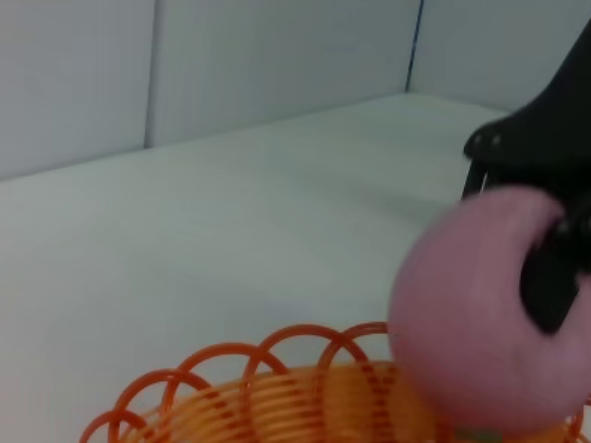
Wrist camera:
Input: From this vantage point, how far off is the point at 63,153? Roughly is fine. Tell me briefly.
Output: About 23 inches.
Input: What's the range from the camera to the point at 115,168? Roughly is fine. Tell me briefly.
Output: 23 inches.
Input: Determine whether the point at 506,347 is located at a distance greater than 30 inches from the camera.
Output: no
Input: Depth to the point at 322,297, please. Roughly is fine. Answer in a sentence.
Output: That's 18 inches.
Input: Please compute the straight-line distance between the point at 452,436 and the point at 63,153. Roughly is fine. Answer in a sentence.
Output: I get 14 inches.
